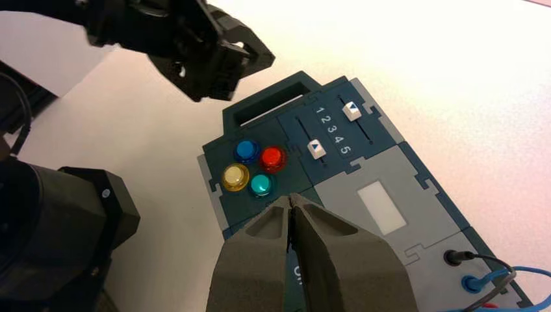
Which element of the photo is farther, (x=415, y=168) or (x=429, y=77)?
(x=429, y=77)

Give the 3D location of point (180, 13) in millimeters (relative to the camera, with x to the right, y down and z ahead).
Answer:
(-62, -98, 187)

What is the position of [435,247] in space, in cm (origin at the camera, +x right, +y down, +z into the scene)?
(14.8, 8.2, 24.8)

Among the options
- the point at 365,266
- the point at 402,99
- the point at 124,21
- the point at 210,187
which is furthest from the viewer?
the point at 402,99

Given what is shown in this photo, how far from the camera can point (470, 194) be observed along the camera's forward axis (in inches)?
13.26

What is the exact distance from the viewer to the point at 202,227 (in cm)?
39.3

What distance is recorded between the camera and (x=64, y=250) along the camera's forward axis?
0.263 m

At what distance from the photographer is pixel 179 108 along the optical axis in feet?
1.614

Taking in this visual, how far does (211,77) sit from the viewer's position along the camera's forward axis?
174 mm

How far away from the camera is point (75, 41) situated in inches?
21.19

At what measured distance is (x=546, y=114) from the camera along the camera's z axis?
0.356 m

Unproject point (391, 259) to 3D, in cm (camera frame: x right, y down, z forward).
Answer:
(3.2, 2.7, 7.3)

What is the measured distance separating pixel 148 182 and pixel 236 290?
1.375 ft

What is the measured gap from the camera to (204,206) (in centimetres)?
40.5

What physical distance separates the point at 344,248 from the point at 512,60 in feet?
1.590

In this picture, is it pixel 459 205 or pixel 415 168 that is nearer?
pixel 415 168

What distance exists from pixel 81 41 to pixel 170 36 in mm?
484

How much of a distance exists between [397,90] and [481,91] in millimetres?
111

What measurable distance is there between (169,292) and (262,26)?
477mm

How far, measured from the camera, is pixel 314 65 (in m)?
0.467

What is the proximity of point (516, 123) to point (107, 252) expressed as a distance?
52.1 centimetres

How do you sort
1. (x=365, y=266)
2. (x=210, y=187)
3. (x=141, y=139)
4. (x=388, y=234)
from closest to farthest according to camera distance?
(x=365, y=266)
(x=388, y=234)
(x=210, y=187)
(x=141, y=139)

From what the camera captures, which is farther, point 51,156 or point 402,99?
point 51,156
